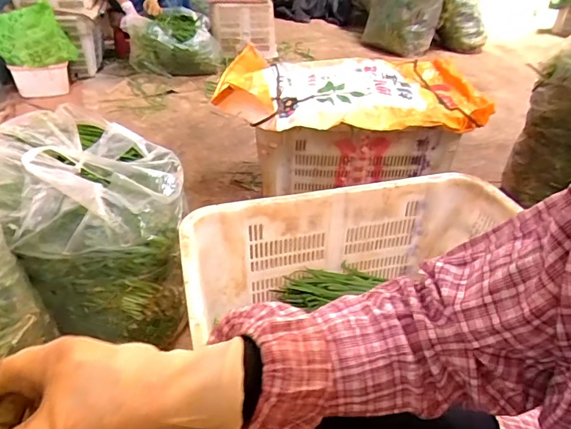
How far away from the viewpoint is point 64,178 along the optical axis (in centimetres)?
84.2

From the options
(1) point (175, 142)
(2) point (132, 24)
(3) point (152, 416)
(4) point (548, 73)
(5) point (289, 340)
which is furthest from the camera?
(2) point (132, 24)

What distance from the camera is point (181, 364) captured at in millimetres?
284

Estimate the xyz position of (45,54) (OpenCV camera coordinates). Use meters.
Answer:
(-1.172, -0.778, 2.101)

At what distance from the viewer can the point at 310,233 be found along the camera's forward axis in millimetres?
947

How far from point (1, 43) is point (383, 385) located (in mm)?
2382

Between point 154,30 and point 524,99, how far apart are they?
200.8 cm

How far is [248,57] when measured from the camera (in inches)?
57.10

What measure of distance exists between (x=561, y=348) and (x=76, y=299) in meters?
0.896

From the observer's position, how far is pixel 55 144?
94.8 centimetres

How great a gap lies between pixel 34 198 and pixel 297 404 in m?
0.750

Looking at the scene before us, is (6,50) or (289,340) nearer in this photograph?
(289,340)

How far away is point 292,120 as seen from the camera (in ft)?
3.829

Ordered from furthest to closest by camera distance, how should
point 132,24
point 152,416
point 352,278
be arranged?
point 132,24, point 352,278, point 152,416

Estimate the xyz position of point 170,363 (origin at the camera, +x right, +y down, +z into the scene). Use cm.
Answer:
(-7.6, 9.9, 28.6)

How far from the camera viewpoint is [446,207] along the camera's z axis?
95.8 cm

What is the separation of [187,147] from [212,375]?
1613 millimetres

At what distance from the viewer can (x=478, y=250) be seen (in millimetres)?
347

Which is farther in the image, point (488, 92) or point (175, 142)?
point (488, 92)

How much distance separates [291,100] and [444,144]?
465mm

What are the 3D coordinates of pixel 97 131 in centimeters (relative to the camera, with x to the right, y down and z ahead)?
(-45.3, -19.9, 103.5)

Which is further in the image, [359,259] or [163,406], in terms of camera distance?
[359,259]

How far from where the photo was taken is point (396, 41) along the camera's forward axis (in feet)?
8.591
